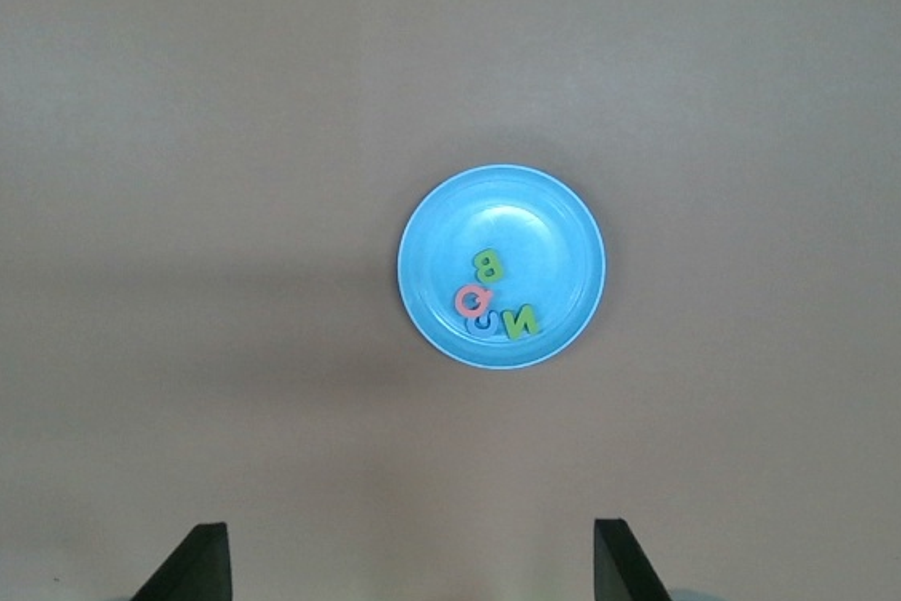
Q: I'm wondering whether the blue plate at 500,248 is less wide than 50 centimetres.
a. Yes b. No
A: a
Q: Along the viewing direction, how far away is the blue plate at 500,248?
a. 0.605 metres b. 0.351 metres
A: a
